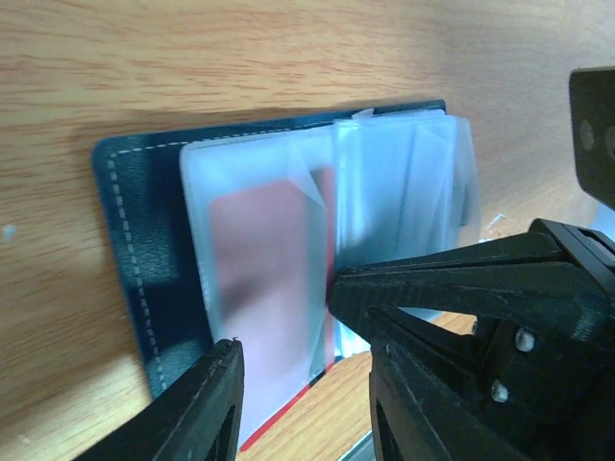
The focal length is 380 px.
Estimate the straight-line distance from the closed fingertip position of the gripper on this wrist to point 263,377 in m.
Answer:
0.04

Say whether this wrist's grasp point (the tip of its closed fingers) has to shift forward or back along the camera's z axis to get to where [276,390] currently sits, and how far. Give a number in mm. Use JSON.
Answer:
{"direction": "forward", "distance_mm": 40}

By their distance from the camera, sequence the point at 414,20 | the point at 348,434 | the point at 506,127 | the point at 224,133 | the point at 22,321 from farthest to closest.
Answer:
1. the point at 506,127
2. the point at 348,434
3. the point at 414,20
4. the point at 224,133
5. the point at 22,321

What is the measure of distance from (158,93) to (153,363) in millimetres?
72

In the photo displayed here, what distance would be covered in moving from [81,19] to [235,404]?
3.74 inches

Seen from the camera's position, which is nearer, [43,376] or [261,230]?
[43,376]

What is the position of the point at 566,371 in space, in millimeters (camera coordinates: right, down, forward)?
(75, 41, 106)

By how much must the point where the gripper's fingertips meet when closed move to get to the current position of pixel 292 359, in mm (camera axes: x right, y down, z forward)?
(-5, 14, 42)

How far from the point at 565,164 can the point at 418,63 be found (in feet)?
0.93

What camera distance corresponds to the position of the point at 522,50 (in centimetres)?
23.7

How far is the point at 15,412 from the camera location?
0.278ft

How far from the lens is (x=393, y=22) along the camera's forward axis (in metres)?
0.15

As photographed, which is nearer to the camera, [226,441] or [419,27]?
[226,441]

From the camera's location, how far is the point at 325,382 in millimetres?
163

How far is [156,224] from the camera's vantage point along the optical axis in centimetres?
9.6

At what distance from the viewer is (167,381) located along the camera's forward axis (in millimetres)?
107

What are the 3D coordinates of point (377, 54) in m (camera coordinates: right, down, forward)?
(0.028, -0.067, 0.145)

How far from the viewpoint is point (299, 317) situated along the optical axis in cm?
13.4

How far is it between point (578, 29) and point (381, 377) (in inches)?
14.10

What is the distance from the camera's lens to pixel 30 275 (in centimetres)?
8.1

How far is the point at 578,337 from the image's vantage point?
101 mm

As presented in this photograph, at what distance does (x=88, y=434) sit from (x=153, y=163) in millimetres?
72

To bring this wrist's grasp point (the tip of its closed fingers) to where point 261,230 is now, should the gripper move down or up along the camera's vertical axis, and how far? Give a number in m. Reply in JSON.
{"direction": "up", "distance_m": 0.033}

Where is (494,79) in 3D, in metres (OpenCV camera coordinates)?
(0.111, -0.087, 0.219)

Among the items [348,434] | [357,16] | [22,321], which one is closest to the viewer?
[22,321]

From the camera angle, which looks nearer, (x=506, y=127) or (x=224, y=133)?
(x=224, y=133)

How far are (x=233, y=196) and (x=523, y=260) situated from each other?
0.10 metres
